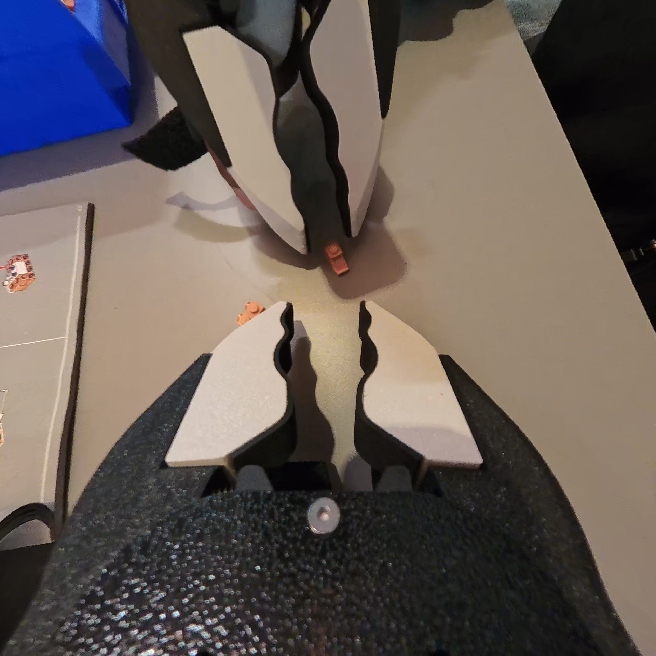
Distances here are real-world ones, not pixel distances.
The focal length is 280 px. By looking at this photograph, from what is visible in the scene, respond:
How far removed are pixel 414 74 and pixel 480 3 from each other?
95 mm

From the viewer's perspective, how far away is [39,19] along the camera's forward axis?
0.467 feet

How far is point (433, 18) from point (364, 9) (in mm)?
189

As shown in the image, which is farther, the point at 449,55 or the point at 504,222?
the point at 449,55

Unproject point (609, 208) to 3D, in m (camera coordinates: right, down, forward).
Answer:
(0.175, -0.074, 0.171)

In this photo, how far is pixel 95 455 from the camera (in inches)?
5.69

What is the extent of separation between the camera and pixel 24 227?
183 mm

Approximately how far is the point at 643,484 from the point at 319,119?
0.925ft

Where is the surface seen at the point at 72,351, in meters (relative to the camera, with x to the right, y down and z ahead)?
(-0.146, 0.013, 0.158)

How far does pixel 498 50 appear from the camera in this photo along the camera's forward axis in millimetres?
208

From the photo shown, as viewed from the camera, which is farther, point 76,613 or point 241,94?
point 241,94

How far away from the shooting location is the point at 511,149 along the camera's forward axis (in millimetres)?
184

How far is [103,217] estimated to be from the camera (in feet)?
0.608

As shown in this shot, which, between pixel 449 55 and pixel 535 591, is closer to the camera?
pixel 535 591

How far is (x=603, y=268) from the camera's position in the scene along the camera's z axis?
0.159 metres

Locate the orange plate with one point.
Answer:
(250,312)

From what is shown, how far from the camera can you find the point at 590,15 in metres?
0.167

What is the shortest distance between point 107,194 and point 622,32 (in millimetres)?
325
